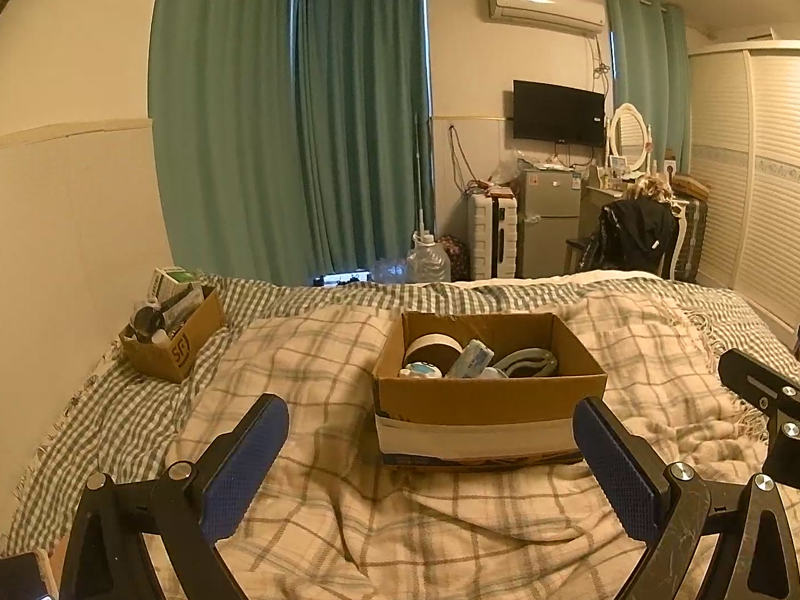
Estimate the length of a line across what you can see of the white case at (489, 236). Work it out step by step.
True span ≈ 30.3 cm
Endpoints: (468, 236), (517, 236)
Span in the image = 517 − 468 = 49 px
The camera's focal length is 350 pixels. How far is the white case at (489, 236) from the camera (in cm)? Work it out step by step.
Distance from the camera = focal length × true span ÷ span in the image = 350 × 30.3 ÷ 49 = 216.4 cm
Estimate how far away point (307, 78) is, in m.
1.946
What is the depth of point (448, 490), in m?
0.301
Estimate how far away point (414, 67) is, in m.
2.029
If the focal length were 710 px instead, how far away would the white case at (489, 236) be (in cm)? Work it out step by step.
Distance from the camera = focal length × true span ÷ span in the image = 710 × 30.3 ÷ 49 = 439.0 cm
